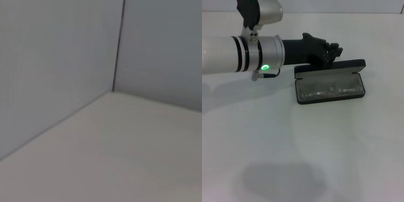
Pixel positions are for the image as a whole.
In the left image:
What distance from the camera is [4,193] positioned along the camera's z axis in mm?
440

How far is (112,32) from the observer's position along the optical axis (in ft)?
2.490

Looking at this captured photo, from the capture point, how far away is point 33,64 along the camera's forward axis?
521 mm

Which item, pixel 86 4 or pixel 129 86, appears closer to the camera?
pixel 86 4

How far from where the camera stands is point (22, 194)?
442 millimetres

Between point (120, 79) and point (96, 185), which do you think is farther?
point (120, 79)

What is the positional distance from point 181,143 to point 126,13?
0.935 feet

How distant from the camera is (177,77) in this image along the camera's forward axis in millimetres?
786

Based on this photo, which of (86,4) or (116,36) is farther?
(116,36)

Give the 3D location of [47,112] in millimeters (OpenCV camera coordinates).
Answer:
(-77, 16, 590)

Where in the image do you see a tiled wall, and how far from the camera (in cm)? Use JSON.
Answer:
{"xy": [46, 29], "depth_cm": 52.9}

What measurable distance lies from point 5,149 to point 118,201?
0.155 meters

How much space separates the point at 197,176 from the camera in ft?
1.754

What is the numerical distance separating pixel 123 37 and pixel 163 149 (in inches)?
11.03

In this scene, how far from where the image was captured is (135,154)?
570 mm

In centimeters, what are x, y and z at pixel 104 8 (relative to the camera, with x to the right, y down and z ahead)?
(0.5, -15.5, 69.4)

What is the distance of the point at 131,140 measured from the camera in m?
0.612

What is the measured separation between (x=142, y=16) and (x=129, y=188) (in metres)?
0.389
